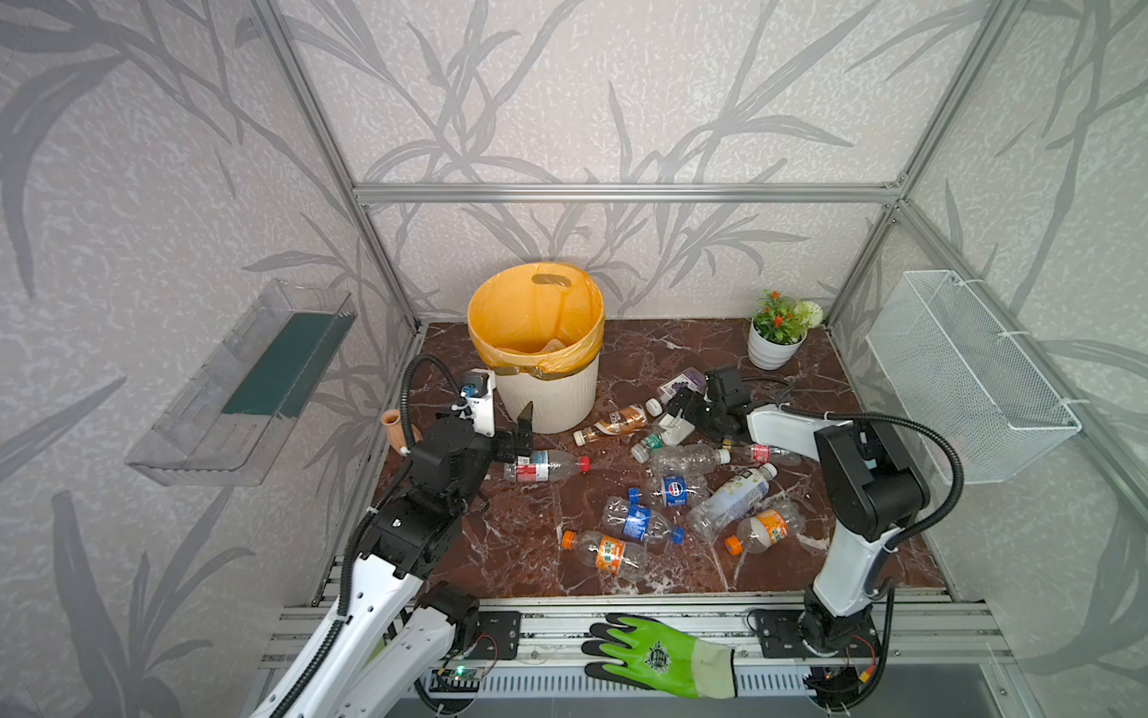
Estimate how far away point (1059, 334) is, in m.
0.66
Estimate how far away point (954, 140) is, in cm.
84.6
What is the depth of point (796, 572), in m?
0.82
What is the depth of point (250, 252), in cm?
71.3
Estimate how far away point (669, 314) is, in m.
1.27
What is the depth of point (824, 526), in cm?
87.5
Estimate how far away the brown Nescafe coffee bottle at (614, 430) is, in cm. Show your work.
True size ≈ 15.3 cm
Edge pixels: (583, 445), (645, 414)
Size in pixels = √((645 - 583)² + (445 - 414)²) = 69 px
Focal length ≈ 440 px
Depth = focal length · true size / size in pixels = 440 · 15.3 / 69 = 97.6 cm
